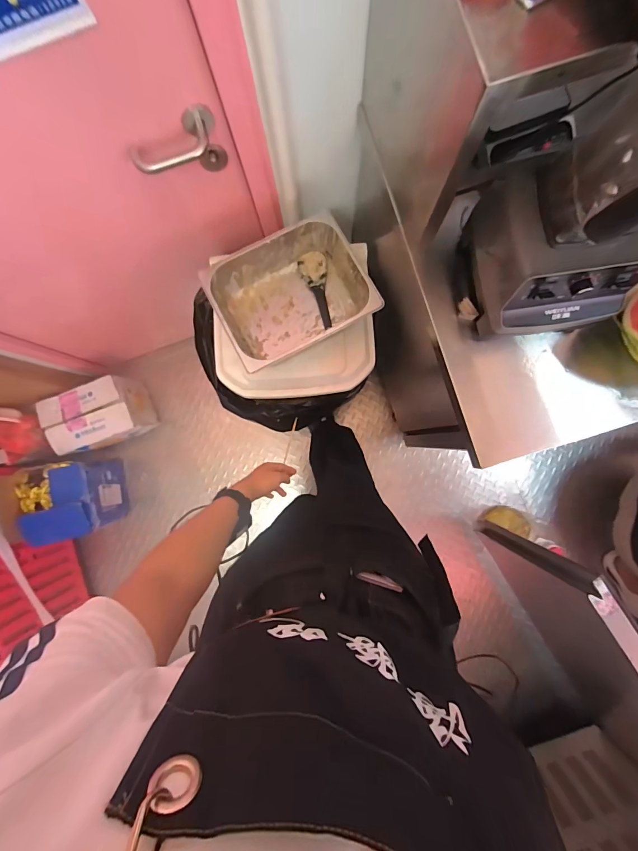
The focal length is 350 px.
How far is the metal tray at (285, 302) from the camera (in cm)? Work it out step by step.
Edge pixels: (222, 325), (356, 258)
True size ≈ 34.4 cm
Apparent size = sqrt((356 - 222)^2 + (325 - 258)^2) = 150 px
Distance from the camera = focal length * true size / apparent size = 350 * 34.4 / 150 = 80.3 cm
